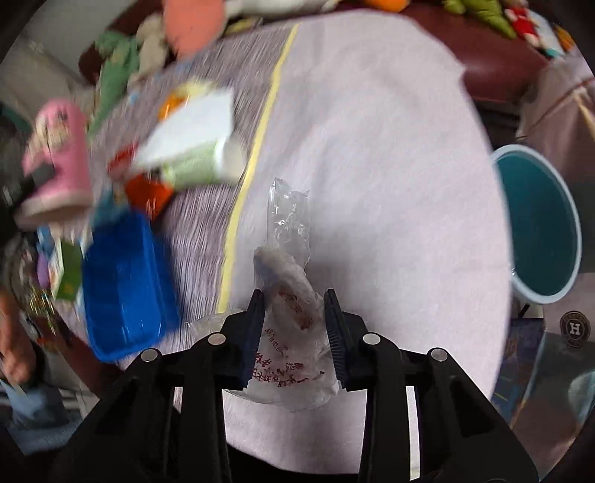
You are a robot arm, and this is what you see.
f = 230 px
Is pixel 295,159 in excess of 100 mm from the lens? Yes.
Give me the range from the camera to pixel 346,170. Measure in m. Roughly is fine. 0.20 m.
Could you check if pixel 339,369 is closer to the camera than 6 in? Yes.
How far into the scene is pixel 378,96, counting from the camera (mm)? 217 mm.
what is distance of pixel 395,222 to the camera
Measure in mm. 179 mm.
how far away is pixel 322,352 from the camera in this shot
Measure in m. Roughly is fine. 0.11 m.
